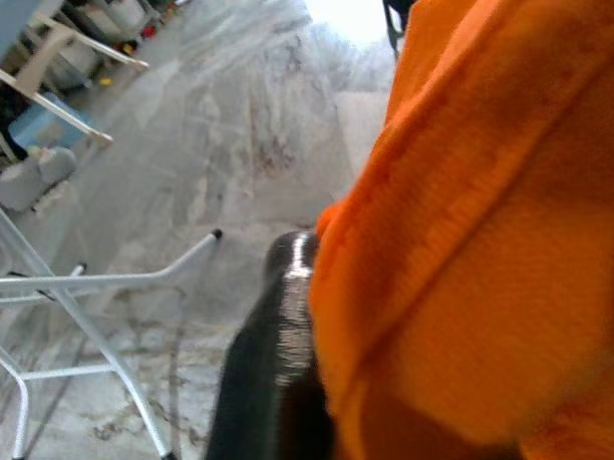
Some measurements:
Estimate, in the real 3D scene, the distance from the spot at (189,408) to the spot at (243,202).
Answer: Estimated: 55.5 cm.
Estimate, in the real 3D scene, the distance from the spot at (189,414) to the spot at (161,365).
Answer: Estimated: 15.7 cm.
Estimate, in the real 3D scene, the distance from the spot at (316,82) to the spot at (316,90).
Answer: Estimated: 4.2 cm.
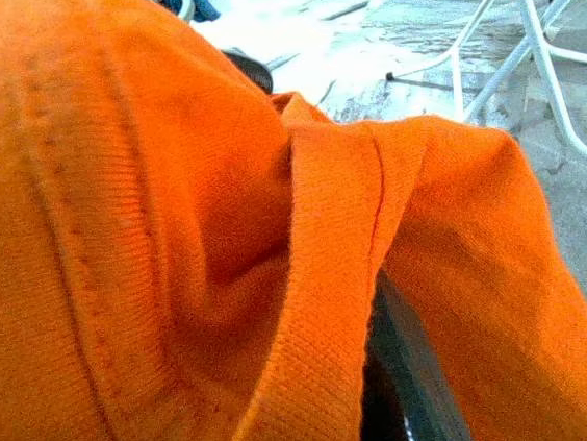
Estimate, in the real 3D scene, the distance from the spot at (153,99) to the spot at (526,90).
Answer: Estimated: 132.7 cm.
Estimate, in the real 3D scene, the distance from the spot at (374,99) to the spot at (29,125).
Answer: Estimated: 128.0 cm.
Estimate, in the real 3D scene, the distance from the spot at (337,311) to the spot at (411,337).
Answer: Estimated: 1.3 cm.
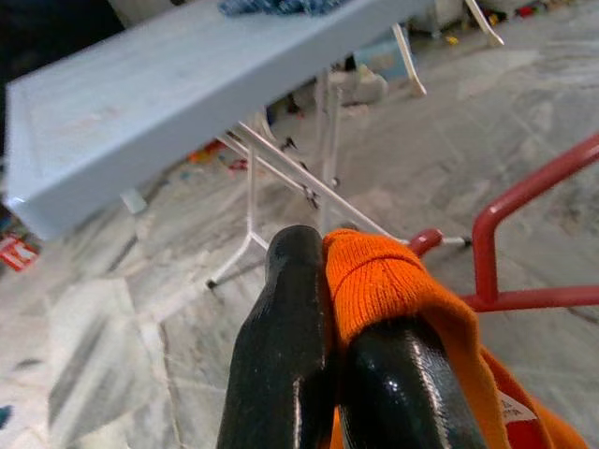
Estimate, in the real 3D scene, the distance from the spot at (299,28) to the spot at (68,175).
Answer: Estimated: 28.4 cm.
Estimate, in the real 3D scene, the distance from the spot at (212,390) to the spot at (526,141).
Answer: Estimated: 119.0 cm.
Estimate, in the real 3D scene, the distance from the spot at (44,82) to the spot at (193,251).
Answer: Estimated: 72.2 cm.
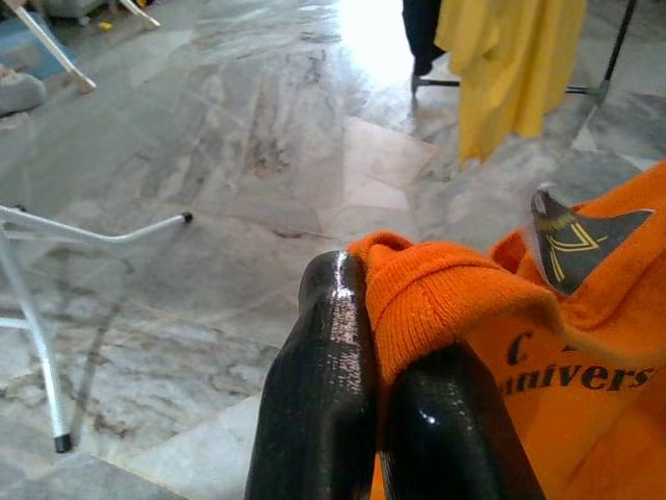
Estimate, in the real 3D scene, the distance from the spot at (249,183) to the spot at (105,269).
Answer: Estimated: 42.1 cm.
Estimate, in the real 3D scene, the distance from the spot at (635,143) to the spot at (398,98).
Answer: Estimated: 67.4 cm.
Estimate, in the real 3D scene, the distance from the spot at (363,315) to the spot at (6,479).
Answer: Estimated: 100.6 cm.
